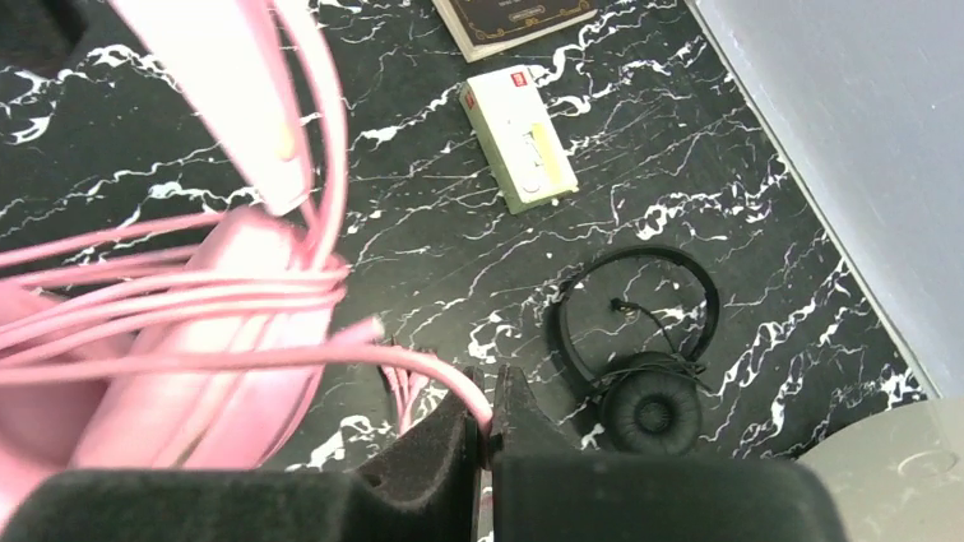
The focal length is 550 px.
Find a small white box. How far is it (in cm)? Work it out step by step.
Position in the image: (497, 96)
Opposite edges: (489, 73), (545, 201)
Span in pixels = √((545 − 489)² + (201 − 73)²) = 140 px
Actual span ≈ 11.4 cm
Distance = focal length × actual span / span in pixels = 550 × 11.4 / 140 = 44.8 cm
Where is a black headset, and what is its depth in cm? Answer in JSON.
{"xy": [648, 404], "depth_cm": 41.7}
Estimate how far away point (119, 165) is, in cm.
38.6
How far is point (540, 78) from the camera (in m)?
0.501
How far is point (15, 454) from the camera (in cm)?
15.2
